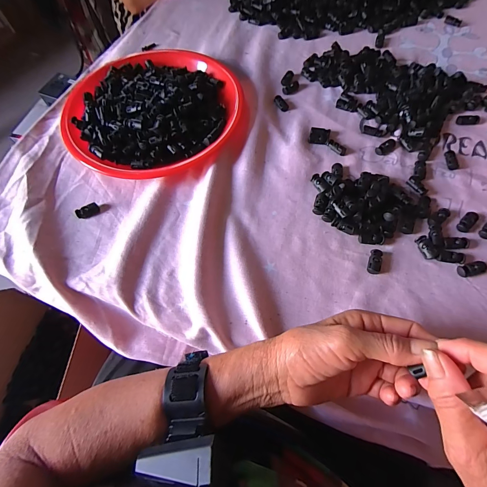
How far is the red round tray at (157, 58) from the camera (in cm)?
43.0
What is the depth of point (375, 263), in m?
0.319
